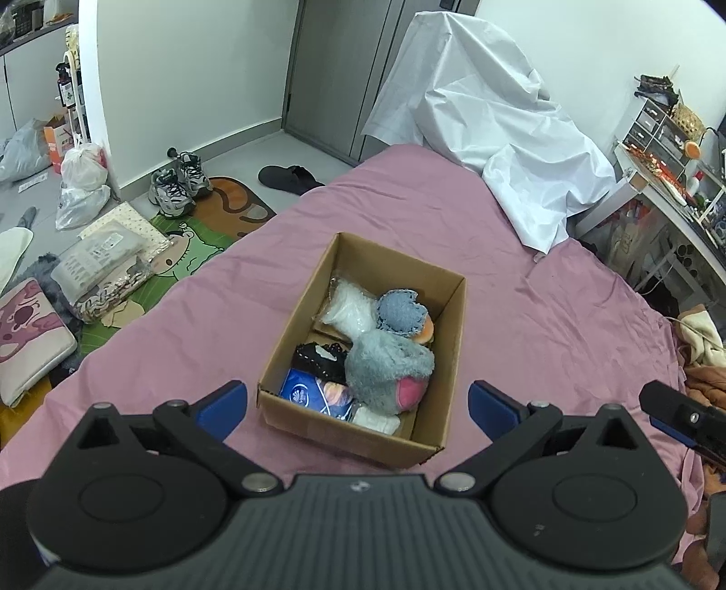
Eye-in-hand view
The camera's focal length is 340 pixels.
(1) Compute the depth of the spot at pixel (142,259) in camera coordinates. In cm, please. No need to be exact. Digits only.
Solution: 88
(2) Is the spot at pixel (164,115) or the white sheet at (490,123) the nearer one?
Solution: white sheet at (490,123)
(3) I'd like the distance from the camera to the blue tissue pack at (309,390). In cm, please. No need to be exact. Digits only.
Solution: 32
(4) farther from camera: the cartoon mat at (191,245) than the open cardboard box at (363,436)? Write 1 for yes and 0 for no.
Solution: 1
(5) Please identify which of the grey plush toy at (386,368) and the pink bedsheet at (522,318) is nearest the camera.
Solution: grey plush toy
